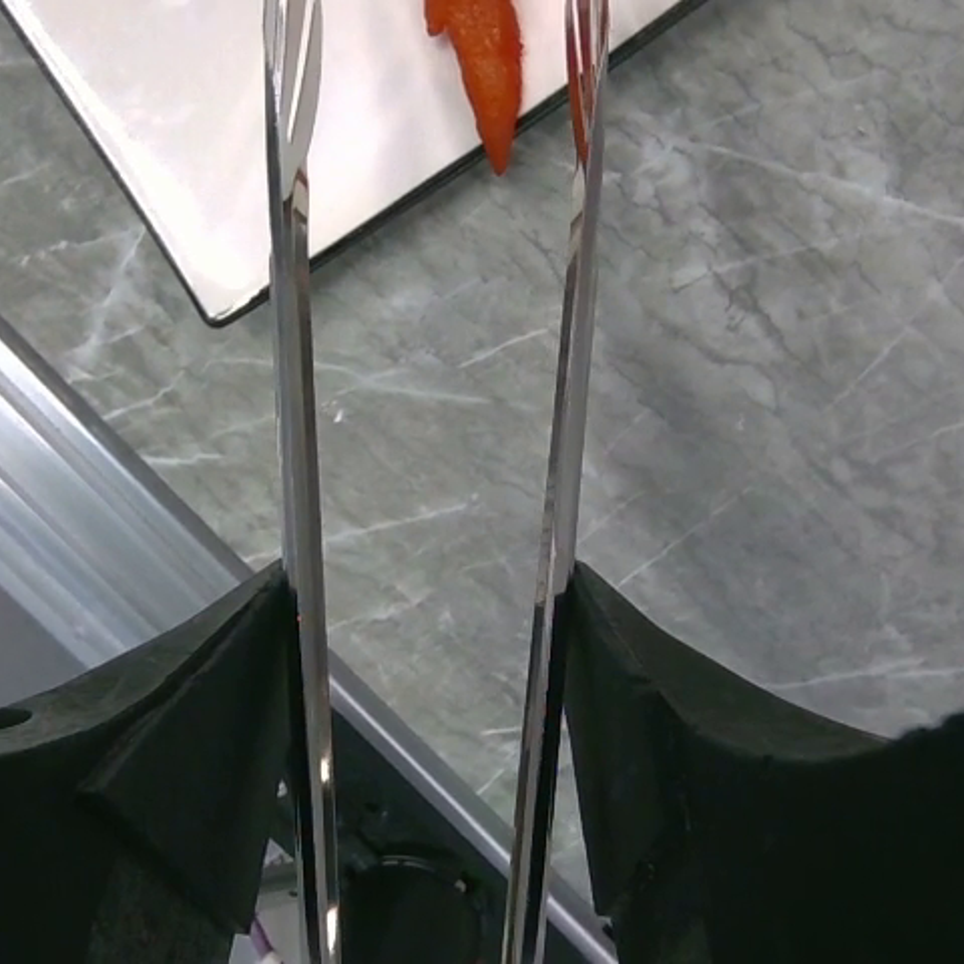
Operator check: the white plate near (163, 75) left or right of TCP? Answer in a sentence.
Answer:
Horizontally, the white plate near (163, 75) is offset from the gripper to the left.
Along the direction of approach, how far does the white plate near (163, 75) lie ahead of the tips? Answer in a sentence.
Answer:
Moving straight along its axis, the tool tip reaches the level of the white plate near (163, 75) after 155 mm.
